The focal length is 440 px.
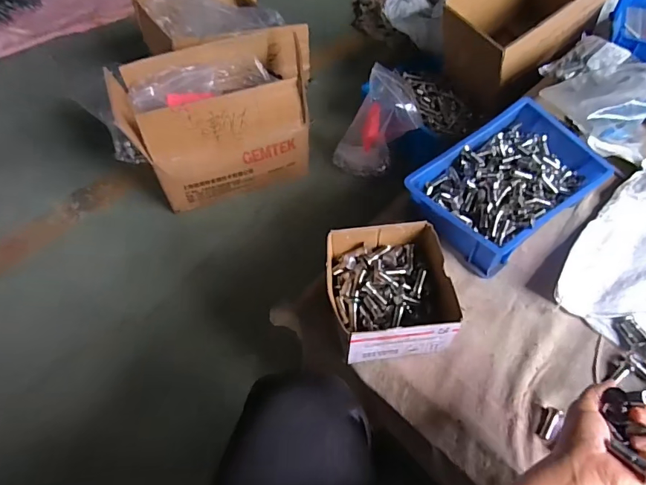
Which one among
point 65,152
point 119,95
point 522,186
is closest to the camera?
point 522,186

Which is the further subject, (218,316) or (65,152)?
(65,152)

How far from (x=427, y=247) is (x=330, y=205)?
60.8 cm

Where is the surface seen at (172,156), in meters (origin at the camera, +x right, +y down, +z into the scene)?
(-0.320, -0.184, 0.981)

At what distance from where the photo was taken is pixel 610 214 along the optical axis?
0.648 m

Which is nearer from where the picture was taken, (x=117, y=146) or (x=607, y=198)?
(x=607, y=198)

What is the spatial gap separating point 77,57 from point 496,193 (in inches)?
61.82

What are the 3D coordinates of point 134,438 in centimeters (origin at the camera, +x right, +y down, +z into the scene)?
(-34.3, 35.9, 84.6)

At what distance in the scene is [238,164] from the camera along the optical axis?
1.040m

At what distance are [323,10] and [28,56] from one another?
3.553 ft

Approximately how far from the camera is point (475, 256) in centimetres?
60.1

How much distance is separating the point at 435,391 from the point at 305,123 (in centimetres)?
71.5

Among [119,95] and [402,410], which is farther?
[119,95]

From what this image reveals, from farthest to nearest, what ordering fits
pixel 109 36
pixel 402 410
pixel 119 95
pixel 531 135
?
pixel 109 36 → pixel 119 95 → pixel 531 135 → pixel 402 410

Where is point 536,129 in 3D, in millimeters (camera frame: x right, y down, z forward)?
(333, -176, 669)

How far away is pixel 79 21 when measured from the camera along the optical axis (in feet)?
5.621

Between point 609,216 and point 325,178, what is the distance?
66.3cm

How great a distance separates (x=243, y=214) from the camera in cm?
110.7

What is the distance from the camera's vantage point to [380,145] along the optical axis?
1.105 metres

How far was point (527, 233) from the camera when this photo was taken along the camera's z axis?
55.8cm

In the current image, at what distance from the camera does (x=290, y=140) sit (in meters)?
1.056

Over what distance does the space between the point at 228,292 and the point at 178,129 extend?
379 millimetres

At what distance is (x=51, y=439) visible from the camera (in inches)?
32.32
